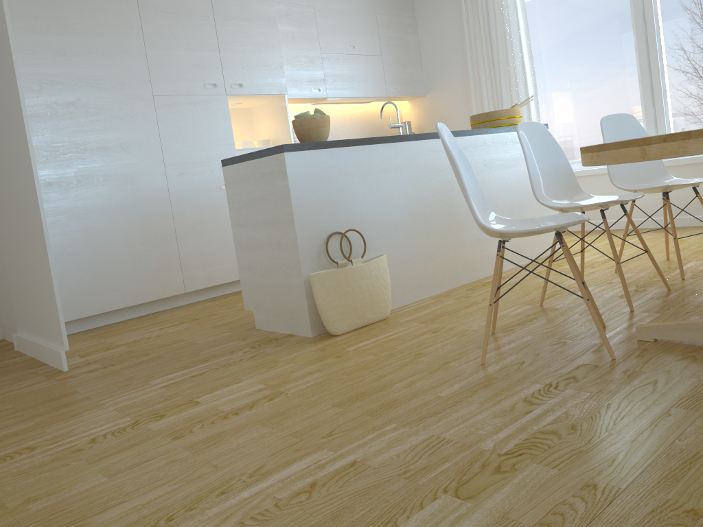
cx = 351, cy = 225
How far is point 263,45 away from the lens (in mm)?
5020

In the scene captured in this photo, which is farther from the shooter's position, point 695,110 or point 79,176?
point 695,110

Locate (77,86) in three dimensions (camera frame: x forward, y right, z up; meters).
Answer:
(4.03, -1.82, 0.92)

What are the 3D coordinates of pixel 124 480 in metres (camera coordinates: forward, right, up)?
(1.66, -0.62, -0.70)

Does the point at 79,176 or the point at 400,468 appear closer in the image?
the point at 400,468

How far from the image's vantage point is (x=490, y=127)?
4014mm

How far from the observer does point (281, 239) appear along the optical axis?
3.04 metres

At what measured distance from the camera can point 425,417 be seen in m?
1.80

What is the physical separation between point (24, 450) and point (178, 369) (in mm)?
799

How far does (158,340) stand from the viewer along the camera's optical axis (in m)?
3.42

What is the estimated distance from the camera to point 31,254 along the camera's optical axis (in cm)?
321

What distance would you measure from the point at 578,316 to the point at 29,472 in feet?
7.07

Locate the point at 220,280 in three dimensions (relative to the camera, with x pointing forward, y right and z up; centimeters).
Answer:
(467, -100, -43)

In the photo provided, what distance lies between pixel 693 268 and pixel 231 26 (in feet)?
12.1

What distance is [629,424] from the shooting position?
157cm

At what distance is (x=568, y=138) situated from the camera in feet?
18.3

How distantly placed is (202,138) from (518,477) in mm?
3782

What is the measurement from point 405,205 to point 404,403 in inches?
65.5

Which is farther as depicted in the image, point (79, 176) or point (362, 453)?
point (79, 176)

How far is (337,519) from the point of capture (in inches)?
51.8

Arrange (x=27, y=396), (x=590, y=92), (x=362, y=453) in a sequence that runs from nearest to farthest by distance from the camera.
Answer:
(x=362, y=453) → (x=27, y=396) → (x=590, y=92)

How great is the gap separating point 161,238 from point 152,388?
2.03m

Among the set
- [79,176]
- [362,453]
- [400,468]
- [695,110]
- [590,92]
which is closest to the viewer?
[400,468]
